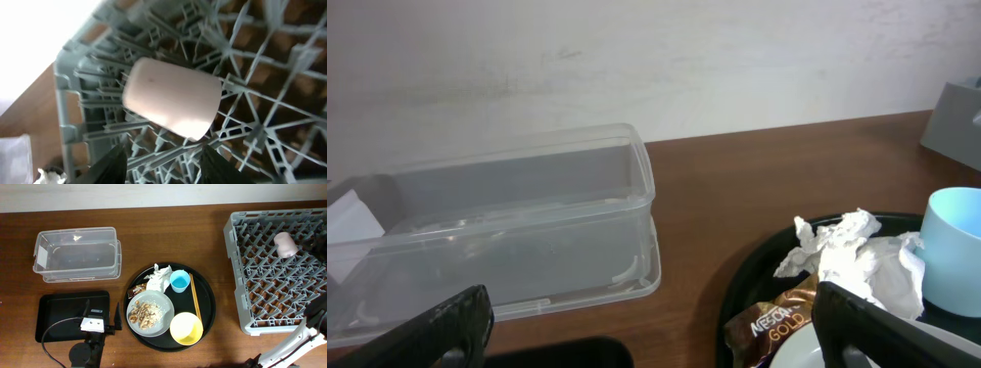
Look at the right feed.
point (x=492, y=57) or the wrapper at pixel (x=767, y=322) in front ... the wrapper at pixel (x=767, y=322)
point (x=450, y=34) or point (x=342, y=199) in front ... point (x=342, y=199)
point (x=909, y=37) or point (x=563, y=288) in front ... point (x=563, y=288)
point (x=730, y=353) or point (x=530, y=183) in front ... point (x=730, y=353)
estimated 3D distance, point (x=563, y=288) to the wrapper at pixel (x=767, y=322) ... 185 mm
